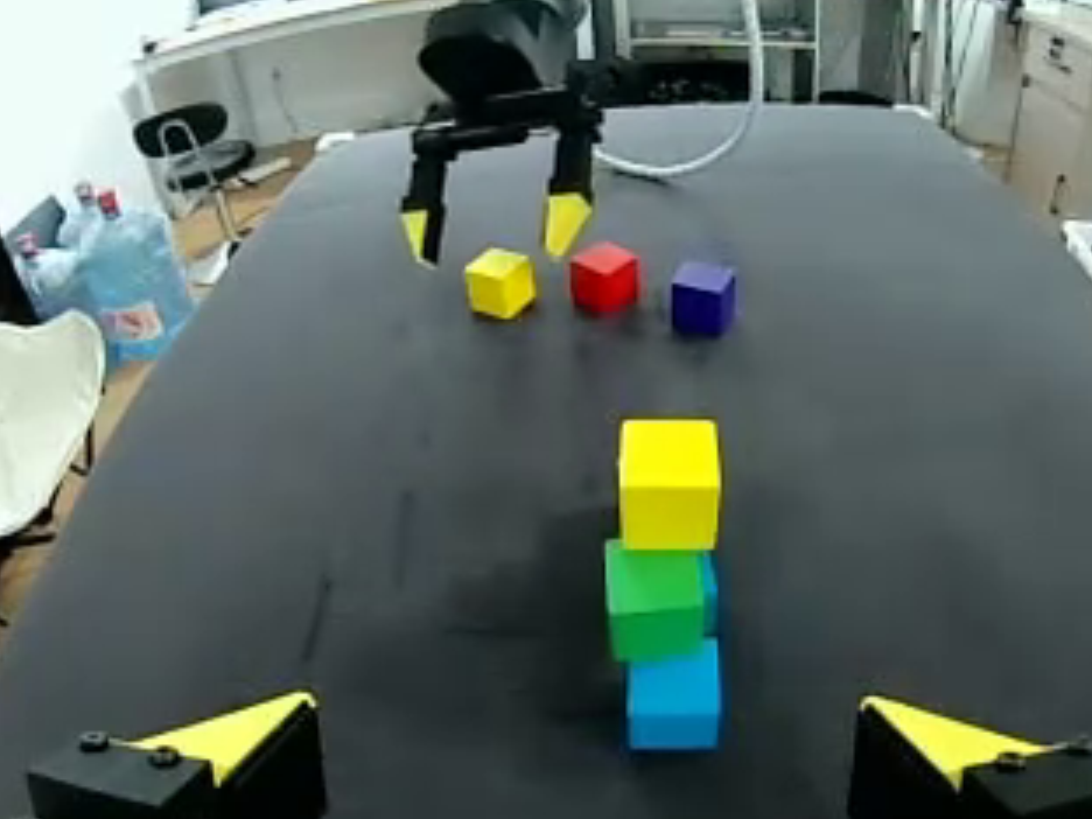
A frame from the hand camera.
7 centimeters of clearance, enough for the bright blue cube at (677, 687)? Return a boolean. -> true
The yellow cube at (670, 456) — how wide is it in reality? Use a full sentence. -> For the yellow cube at (670, 456), the width is 3.0 centimeters.
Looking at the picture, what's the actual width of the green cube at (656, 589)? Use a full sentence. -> The true width of the green cube at (656, 589) is 3.1 centimeters.
